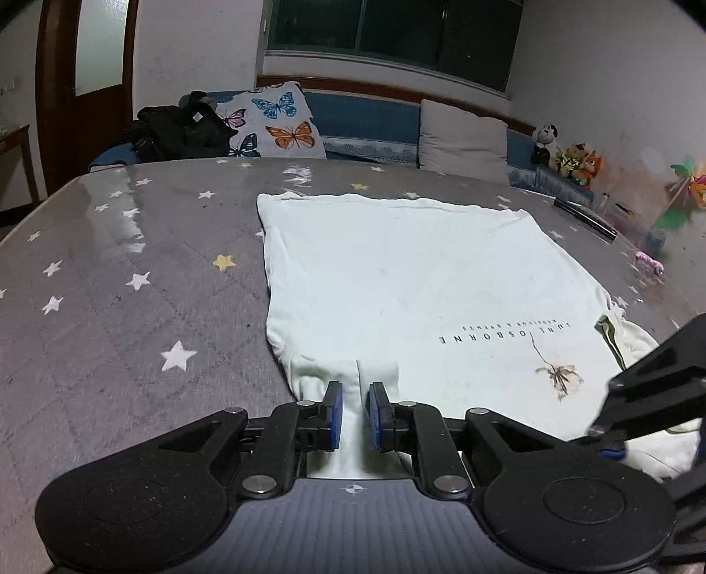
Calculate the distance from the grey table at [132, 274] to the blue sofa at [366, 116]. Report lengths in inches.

69 in.

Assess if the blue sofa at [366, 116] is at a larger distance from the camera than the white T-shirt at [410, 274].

Yep.

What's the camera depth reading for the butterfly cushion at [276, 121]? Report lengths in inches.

53 in.

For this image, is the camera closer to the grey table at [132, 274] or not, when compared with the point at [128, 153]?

Yep.

